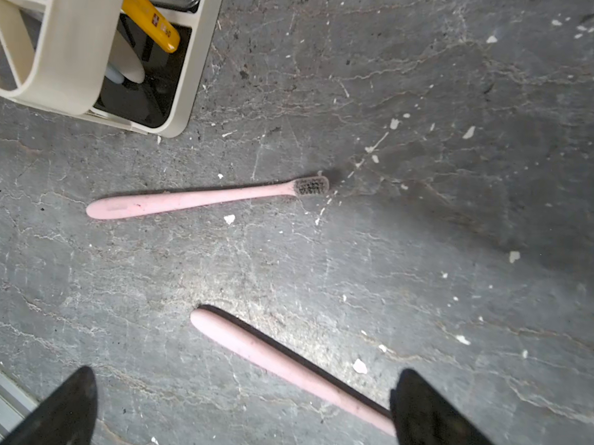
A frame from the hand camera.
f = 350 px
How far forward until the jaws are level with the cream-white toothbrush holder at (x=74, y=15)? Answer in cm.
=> Roughly 9.1 cm.
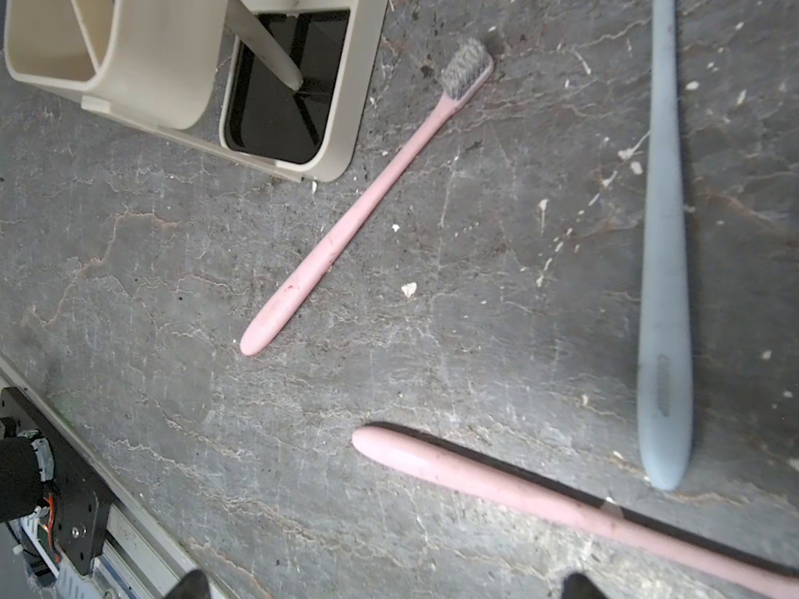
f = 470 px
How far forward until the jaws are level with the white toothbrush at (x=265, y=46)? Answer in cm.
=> Roughly 16.5 cm.
